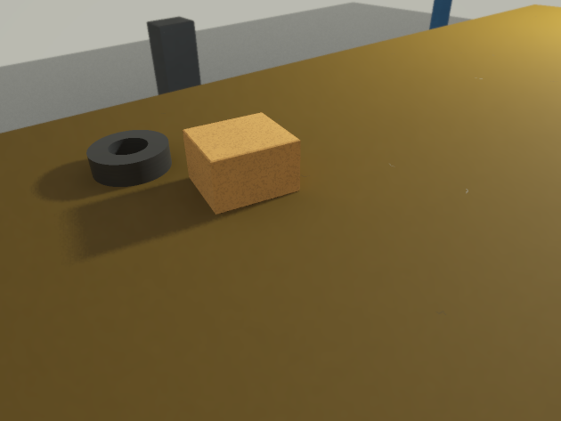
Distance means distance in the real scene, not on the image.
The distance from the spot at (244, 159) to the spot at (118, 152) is 13.5cm.
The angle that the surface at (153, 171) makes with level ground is 90°.
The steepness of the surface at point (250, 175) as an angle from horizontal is 90°.
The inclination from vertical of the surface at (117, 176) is 0°.
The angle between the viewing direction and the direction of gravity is 56°.
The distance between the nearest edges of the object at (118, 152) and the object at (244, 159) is 2.2cm.
